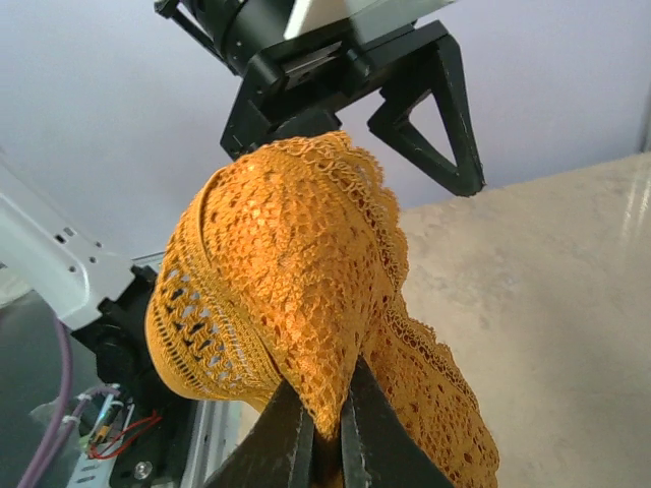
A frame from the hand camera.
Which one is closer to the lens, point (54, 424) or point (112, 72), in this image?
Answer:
point (54, 424)
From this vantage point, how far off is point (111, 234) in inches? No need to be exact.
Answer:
27
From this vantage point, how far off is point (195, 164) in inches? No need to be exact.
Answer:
25
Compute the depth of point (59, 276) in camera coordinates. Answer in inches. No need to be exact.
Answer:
13
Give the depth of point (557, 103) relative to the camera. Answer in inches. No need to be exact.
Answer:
24
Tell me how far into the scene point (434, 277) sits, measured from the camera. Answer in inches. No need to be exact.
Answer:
20
